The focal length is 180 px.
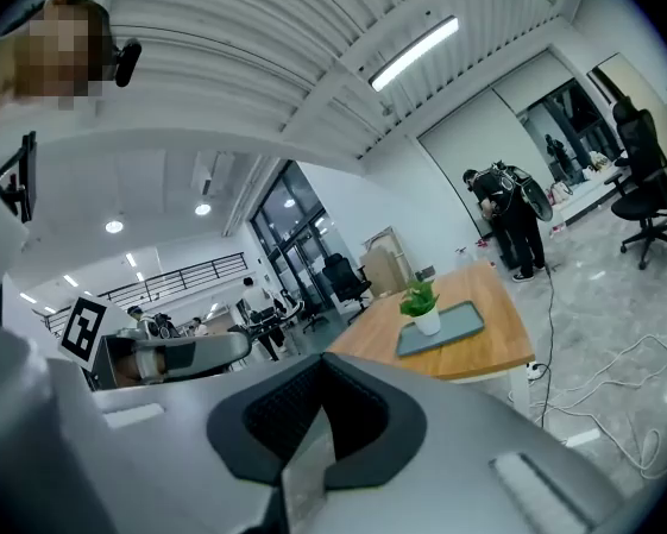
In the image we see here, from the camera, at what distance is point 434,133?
2.538 meters

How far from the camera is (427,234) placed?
3.029 metres

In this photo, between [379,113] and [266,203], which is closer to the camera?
[379,113]

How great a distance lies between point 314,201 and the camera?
15.313 ft

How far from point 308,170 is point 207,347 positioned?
4672mm

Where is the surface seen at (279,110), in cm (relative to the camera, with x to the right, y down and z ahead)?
(-55.2, -167.9, 150.7)

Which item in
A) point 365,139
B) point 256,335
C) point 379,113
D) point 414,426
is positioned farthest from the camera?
point 365,139

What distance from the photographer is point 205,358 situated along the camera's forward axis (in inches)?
4.95

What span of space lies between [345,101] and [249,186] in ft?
14.604

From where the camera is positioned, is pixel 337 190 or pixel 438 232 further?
pixel 337 190

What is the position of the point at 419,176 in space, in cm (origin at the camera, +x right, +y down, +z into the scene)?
(152.9, -160.1, 284.7)

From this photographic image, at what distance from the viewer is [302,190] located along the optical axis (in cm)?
482.8

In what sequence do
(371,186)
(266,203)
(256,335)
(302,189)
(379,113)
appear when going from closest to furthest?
(256,335), (379,113), (371,186), (302,189), (266,203)

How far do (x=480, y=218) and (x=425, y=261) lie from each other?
1232 millimetres

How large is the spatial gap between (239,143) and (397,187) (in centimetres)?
271.3

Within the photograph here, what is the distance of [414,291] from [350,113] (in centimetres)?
248.8

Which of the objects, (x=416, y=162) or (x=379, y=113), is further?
(x=416, y=162)

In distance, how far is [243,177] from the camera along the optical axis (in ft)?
16.584

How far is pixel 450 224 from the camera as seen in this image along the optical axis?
9.078 feet

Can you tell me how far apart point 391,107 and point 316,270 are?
4.297 m

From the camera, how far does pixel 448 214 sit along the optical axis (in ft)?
8.973

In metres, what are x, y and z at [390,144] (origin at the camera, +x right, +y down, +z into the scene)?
(1.081, -2.280, 2.911)

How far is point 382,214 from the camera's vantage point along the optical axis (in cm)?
341.7
